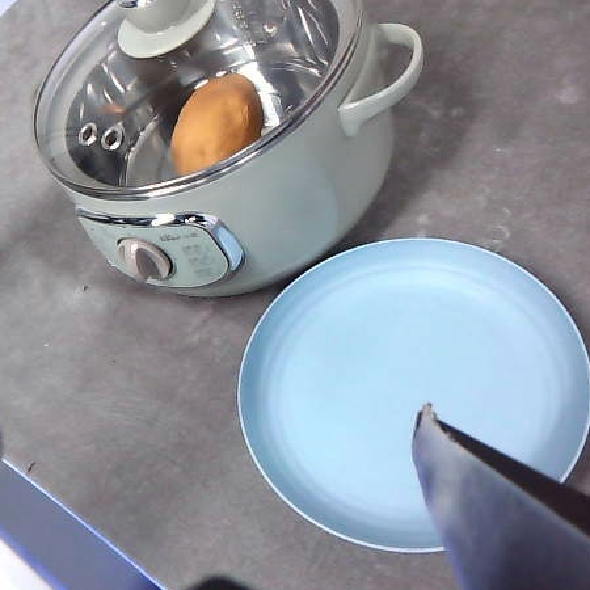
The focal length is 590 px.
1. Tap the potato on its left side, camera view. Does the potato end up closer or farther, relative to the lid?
farther
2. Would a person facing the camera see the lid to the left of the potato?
no
